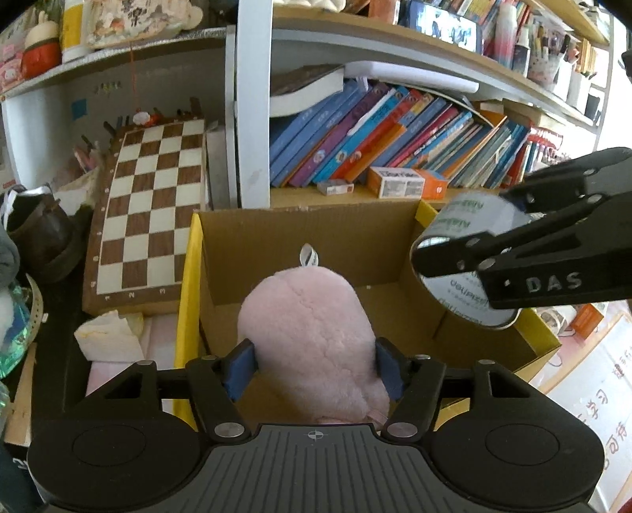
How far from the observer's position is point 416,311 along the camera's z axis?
332mm

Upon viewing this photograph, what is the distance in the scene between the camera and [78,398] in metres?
0.193

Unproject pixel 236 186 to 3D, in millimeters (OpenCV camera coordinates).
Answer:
(-114, -122, 393)

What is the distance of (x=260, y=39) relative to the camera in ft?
0.831

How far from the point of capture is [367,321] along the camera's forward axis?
0.145 meters

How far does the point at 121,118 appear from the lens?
0.420 m

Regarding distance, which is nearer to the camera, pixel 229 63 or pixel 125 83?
pixel 229 63

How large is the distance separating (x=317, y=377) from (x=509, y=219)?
0.437 feet

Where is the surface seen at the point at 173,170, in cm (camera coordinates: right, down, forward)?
(-17.9, -12.8, 32.3)

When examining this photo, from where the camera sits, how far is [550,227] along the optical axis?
0.083 metres

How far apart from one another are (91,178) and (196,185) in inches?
9.73

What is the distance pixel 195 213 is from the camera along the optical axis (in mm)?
245

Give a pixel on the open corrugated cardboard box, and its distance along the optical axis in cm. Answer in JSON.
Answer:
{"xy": [356, 245], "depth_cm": 31.3}

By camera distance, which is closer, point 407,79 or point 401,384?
point 401,384

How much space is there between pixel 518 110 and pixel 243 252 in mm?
786

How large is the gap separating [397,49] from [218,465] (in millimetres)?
584

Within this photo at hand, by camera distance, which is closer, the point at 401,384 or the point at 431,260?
the point at 401,384

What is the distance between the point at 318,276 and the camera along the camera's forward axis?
0.149 metres
